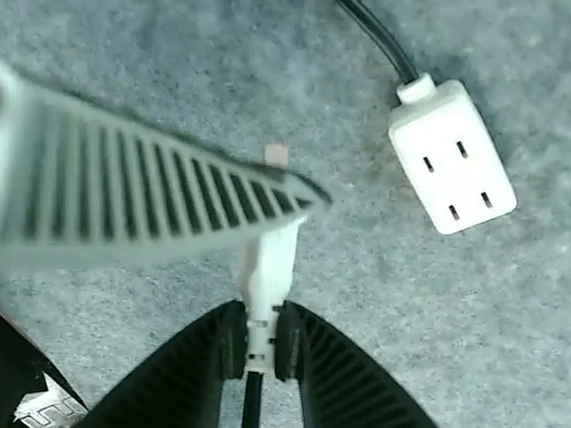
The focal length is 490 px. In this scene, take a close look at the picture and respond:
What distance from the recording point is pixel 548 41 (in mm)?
166

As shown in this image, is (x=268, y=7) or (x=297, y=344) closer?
(x=297, y=344)

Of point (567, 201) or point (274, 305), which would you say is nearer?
point (274, 305)

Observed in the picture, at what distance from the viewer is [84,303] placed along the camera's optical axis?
22.5 cm

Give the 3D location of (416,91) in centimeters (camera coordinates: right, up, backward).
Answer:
(4.4, 4.1, -16.4)

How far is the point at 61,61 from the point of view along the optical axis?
176 mm

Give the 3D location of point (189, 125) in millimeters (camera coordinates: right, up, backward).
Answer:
(-36, 33, -185)

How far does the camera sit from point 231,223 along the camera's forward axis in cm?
7.9

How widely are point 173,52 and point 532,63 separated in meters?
0.125

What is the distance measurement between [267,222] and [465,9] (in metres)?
0.123

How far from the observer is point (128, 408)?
87 millimetres

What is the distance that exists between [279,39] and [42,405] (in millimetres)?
214

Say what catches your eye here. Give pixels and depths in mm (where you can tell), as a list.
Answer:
- white two-prong plug [268, 270]
- white outlet socket [452, 172]: 168 mm

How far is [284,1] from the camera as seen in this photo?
16.5cm

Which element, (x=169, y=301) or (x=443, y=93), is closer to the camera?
(x=443, y=93)

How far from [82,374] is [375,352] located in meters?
0.144

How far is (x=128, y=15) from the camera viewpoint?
0.554 ft

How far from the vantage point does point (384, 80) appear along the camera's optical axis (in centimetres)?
17.5
